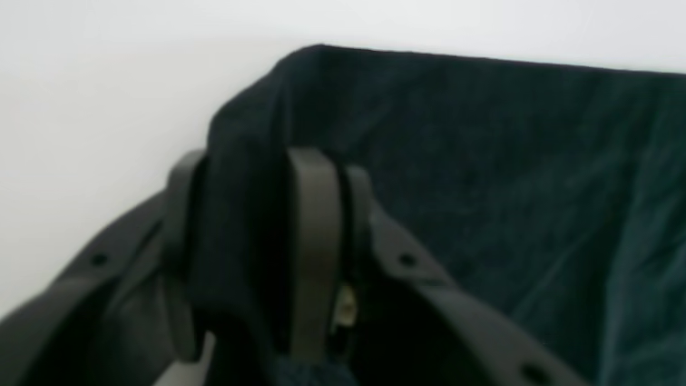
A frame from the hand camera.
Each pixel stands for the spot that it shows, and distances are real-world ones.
- the point at (461,349) ↔ the point at (517,210) distance: 10.7 cm
- farther from lens, the point at (680,143) or the point at (461,349): The point at (680,143)
- closer to camera (the point at (138,168) vs the point at (93,375)): The point at (93,375)
